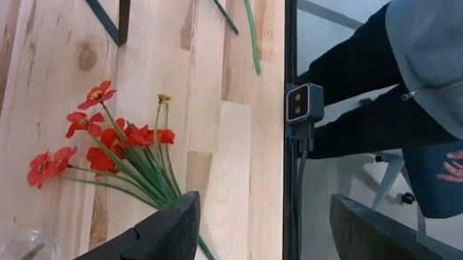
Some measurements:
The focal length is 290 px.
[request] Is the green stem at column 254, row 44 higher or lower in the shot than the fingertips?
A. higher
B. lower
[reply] A.
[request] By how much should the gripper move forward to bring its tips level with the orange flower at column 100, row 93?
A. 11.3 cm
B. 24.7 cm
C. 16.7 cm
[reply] C.
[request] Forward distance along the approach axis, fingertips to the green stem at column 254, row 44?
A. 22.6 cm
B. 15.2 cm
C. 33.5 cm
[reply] C.
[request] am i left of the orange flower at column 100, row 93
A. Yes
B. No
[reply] B.
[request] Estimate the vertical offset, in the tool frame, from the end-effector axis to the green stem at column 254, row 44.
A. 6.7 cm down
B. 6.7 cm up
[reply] B.
